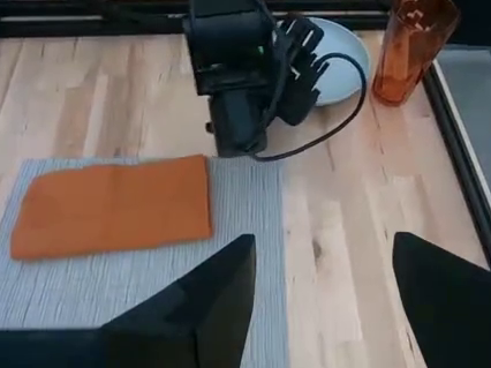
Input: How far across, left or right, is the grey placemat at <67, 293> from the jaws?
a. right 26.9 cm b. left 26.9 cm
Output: b. left 26.9 cm
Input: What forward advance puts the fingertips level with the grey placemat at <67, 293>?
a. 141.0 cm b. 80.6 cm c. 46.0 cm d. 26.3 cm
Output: d. 26.3 cm
